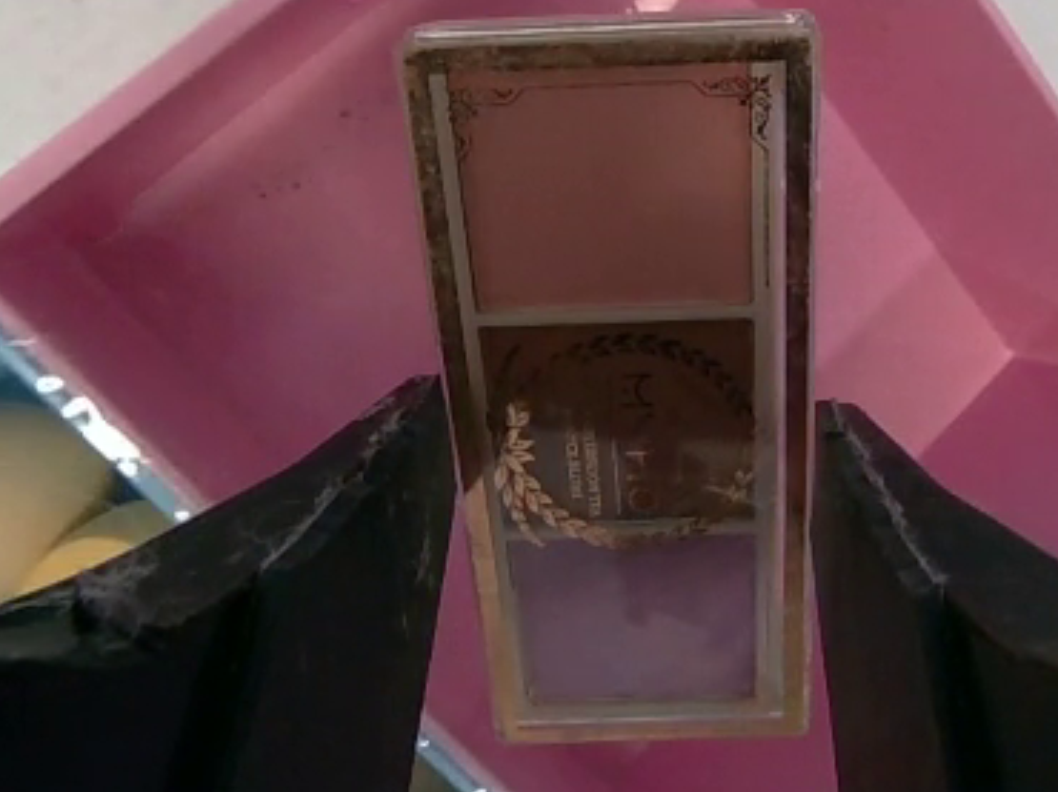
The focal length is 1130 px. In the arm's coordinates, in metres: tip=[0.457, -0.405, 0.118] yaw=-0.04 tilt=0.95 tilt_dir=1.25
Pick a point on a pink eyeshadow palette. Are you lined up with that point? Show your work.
Pink eyeshadow palette: pixel (616, 255)
Spot straight below the gripper: (632, 418)
Gap right in the image ~ -0.008 m
Gap up in the image ~ 0.021 m
Image right, in the arm's axes = (cos(yaw), sin(yaw)) = (cos(-0.04), sin(-0.04)) = (0.999, -0.040)
Image up, in the arm's axes = (-sin(yaw), cos(yaw)) = (0.040, 0.999)
Move = gap right * image right + gap up * image up = -0.008 * (0.999, -0.040) + 0.021 * (0.040, 0.999) = (-0.007, 0.021) m
Goal = tip + move = (0.457, -0.405) + (-0.007, 0.021) = (0.450, -0.384) m
Length of the move = sqrt((-0.007)**2 + 0.021**2) = 0.022 m
Lined up (within 0.02 m)? 0.022 >= 0.02, so no
